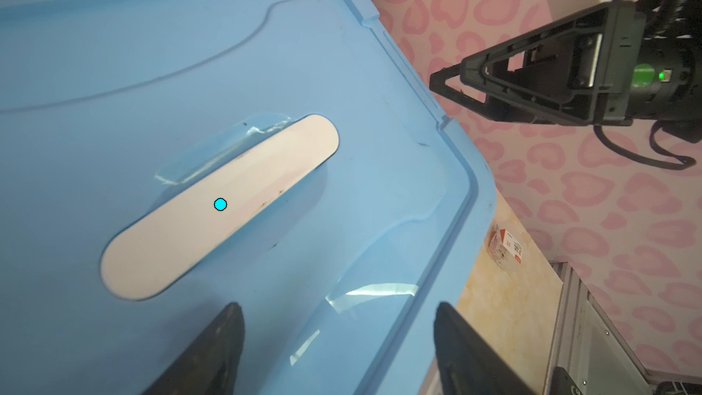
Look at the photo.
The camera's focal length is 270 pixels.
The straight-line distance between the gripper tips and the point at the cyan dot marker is 6.1 cm.
